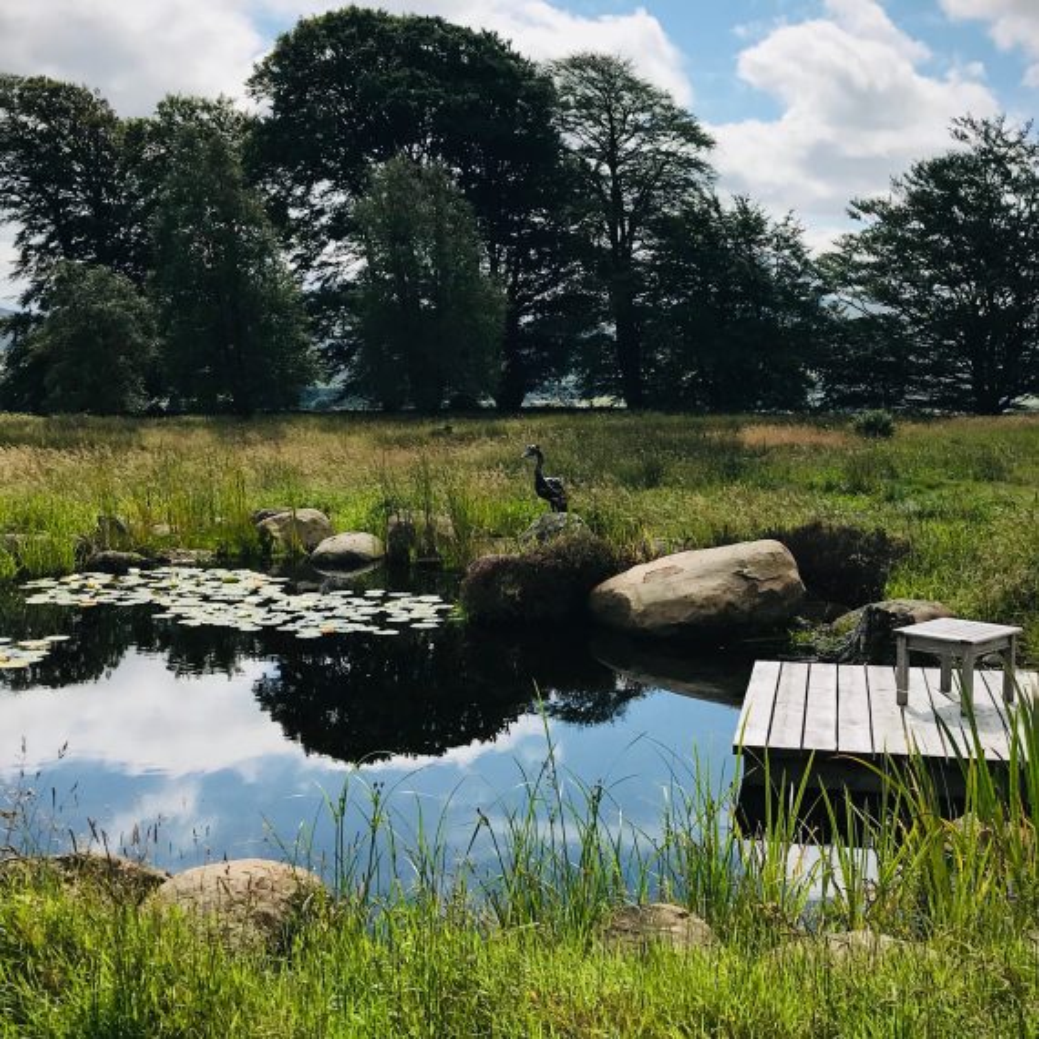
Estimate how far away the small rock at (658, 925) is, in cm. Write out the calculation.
Edge pixels: (602, 926), (713, 932)
Actual span ≈ 34.8 cm
Apparent span = √((713 − 602)² + (932 − 926)²) = 111 px
Focal length ≈ 1100 px
Distance = focal length × actual span ÷ apparent span = 1100 × 34.8 ÷ 111 = 344.9 cm
